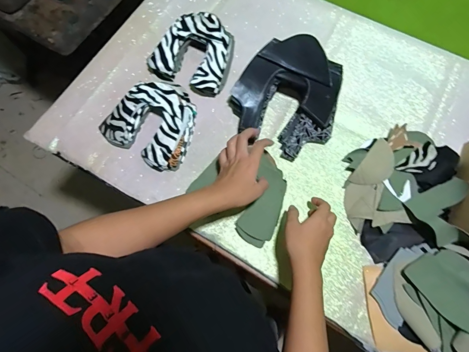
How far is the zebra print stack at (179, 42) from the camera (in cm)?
65.6
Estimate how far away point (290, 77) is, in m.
0.530
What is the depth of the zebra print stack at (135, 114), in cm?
61.4
